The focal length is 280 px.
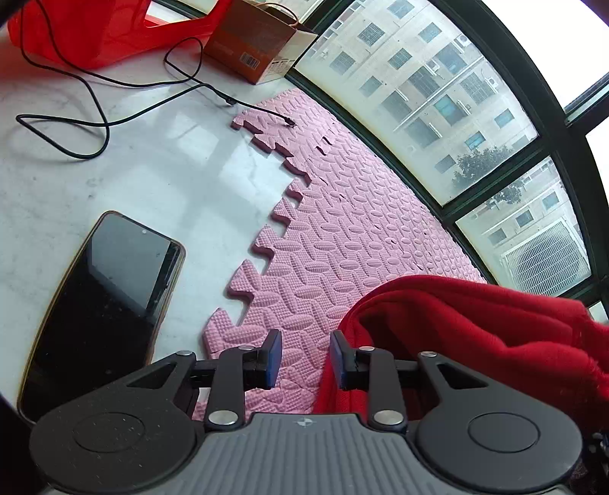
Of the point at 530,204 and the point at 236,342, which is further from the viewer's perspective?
the point at 530,204

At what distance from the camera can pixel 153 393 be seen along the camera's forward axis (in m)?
0.064

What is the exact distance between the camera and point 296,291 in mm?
264

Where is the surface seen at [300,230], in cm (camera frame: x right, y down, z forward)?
(-0.6, -4.2, 31.3)

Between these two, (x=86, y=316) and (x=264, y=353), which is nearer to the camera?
(x=264, y=353)

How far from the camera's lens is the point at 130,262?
174 mm

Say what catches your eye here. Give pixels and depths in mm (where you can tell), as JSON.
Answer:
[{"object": "pink foam mat", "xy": [343, 236], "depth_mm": 360}, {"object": "black cable", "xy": [95, 126]}, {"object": "black phone", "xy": [103, 305], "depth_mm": 148}]

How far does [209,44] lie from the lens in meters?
0.410

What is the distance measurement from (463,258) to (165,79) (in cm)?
79.7

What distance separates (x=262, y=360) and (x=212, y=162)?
26.1 centimetres

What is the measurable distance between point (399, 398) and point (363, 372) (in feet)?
0.102

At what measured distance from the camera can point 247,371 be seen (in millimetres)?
96

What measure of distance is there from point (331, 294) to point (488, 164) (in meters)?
0.650

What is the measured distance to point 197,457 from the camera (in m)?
0.046

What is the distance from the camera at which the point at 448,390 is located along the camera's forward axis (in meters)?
0.066

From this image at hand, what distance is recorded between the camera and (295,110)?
0.481 metres

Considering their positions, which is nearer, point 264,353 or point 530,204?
point 264,353

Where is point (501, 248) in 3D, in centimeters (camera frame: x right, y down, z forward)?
(63.5, -6.5, 76.3)
